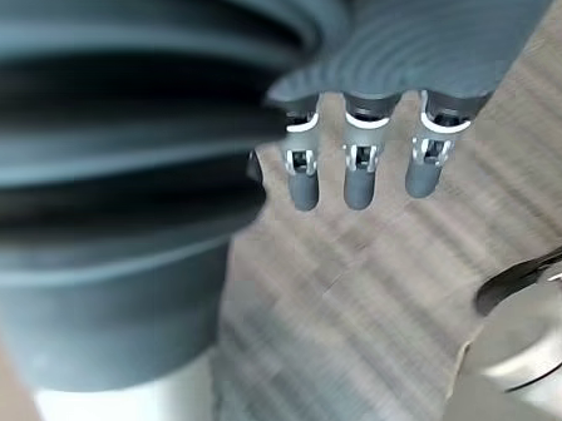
Which is at less depth: pixel (245, 419) or pixel (428, 399)?
[1] pixel (428, 399)
[2] pixel (245, 419)
1

How far does pixel (220, 372) lie from the point of view of this shot?
[1] 39 centimetres
[2] 73 centimetres
2

Estimate the camera's range to pixel (527, 152).
[1] 74 centimetres
[2] 152 centimetres
[3] 52 centimetres
[4] 106 centimetres
3

Between pixel (260, 191) and pixel (375, 411), what's closest to the camera?
[1] pixel (375, 411)
[2] pixel (260, 191)
2

Is pixel (514, 182) in excess of 99 centimetres from the lens?
[1] No
[2] Yes
1

So how far is pixel (220, 372) from pixel (514, 182)?
[1] 25 centimetres
[2] 16 centimetres
[3] 39 centimetres
[4] 61 centimetres
4

